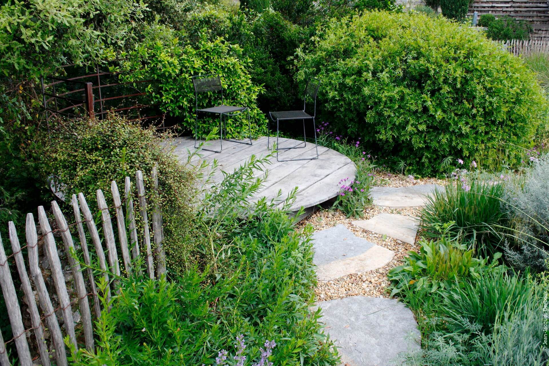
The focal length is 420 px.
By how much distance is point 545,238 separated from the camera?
3.21 m

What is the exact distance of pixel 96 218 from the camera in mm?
2396

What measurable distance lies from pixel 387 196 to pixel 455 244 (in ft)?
5.43

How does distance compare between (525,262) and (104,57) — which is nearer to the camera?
(525,262)

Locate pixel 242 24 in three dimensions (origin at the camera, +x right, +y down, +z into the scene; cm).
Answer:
(-51, -257, 679)

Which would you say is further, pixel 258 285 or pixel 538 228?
pixel 538 228

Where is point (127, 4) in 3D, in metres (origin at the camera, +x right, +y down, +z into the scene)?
(-1.44, -1.74, 4.10)

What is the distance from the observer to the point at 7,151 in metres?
4.10

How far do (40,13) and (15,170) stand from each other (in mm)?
1556

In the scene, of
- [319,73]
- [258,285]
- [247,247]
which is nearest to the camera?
[258,285]

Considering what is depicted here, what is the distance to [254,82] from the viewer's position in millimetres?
6750

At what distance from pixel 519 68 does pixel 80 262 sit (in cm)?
567

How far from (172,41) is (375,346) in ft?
16.5

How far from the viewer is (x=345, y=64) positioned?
5750 mm

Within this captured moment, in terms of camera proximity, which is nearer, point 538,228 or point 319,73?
point 538,228

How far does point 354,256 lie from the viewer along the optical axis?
3512 millimetres

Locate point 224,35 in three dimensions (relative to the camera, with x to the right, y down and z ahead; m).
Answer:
(-0.82, -2.40, 6.83)

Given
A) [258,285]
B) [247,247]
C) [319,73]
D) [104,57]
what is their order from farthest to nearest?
[319,73] > [104,57] > [247,247] > [258,285]

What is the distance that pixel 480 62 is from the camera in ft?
16.9

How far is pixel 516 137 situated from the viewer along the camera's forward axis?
5.49 metres

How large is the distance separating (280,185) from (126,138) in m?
1.91

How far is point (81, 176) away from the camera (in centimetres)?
245

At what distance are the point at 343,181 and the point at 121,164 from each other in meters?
2.52
